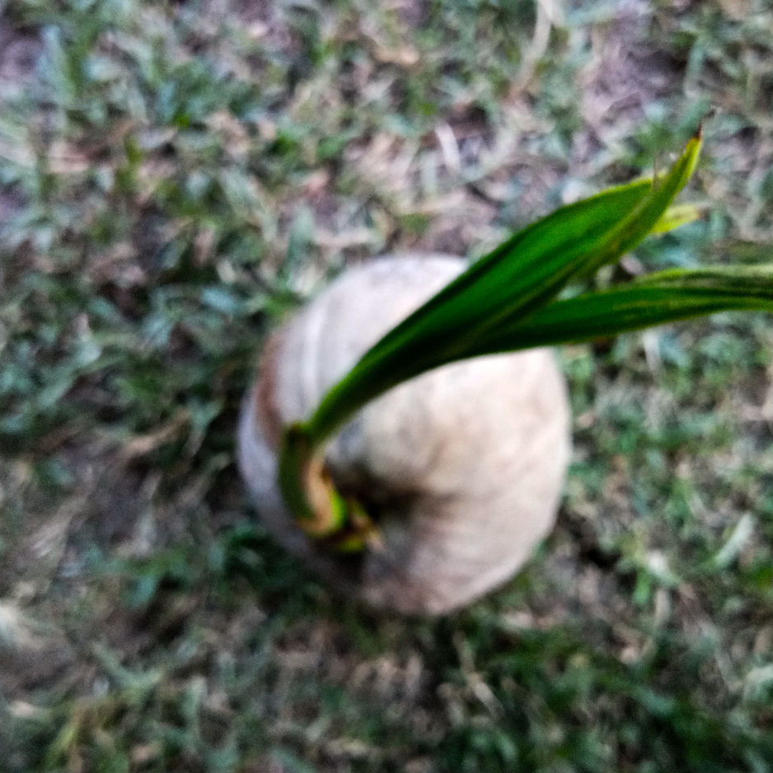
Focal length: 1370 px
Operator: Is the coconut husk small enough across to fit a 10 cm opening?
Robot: no
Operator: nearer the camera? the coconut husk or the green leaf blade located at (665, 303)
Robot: Looks like the green leaf blade.
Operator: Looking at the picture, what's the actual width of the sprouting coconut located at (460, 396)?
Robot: Something like 20.6 cm.
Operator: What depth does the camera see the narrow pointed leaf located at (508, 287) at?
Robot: 59.4 cm or so.
